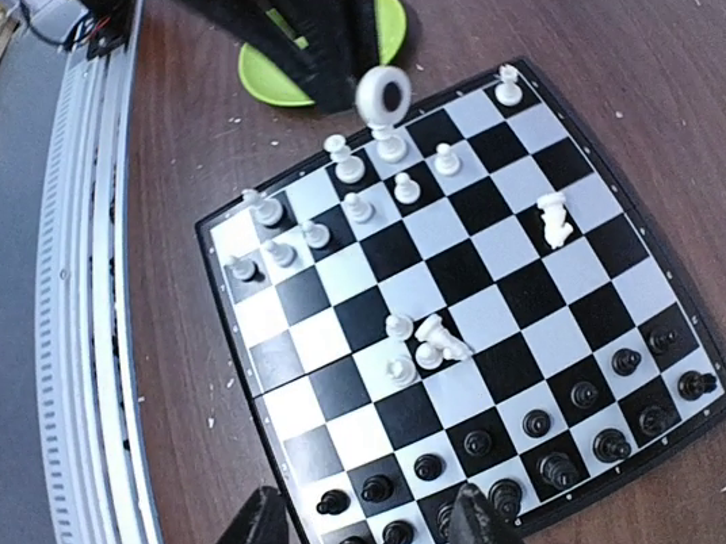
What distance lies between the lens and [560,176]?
0.887 ft

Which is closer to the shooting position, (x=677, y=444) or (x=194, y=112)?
(x=677, y=444)

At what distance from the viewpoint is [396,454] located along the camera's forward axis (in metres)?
0.249

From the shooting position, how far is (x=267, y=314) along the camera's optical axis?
295mm

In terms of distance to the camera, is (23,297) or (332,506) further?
(23,297)

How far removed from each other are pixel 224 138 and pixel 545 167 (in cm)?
25.9

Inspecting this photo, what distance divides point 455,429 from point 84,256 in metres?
0.354

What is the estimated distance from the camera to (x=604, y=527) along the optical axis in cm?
21.9

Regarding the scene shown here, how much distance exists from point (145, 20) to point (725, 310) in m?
0.658

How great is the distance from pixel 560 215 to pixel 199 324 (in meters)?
0.258

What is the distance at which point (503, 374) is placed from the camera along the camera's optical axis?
0.809 ft

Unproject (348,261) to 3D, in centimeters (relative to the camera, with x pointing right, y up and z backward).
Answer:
(-0.9, 0.6, -29.1)

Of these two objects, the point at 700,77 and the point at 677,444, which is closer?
the point at 677,444

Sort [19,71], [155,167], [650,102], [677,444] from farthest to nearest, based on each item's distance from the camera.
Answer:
[19,71] > [155,167] > [650,102] > [677,444]

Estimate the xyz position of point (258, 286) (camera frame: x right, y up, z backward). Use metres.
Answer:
(-0.070, -0.010, -0.303)

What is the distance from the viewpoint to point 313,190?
0.312 m

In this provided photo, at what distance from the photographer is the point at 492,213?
10.82 inches

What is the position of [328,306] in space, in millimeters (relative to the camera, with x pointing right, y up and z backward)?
(-21, -21, -286)

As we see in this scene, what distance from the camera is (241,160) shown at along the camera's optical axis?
35.9 cm

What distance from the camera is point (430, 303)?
0.269 m

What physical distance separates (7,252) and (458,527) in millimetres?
544

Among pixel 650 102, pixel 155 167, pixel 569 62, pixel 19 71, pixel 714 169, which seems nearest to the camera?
pixel 714 169

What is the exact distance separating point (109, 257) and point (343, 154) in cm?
24.2
